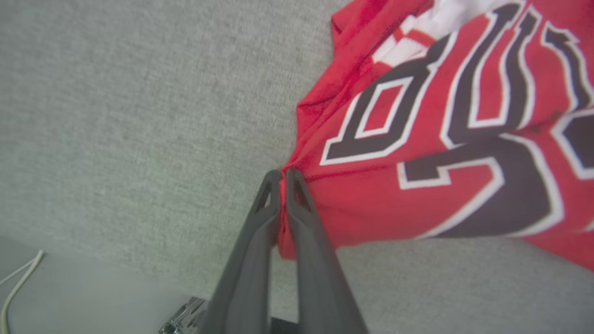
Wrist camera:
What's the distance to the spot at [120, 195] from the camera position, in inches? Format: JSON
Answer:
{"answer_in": 4.3}
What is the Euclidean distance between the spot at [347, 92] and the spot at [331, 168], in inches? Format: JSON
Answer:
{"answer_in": 1.4}
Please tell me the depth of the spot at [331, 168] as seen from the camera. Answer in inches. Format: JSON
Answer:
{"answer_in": 4.0}
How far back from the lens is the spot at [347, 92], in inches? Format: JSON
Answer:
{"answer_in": 4.1}
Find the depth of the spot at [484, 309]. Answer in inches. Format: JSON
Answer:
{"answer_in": 4.8}
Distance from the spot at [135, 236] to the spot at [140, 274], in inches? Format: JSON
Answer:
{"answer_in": 0.8}
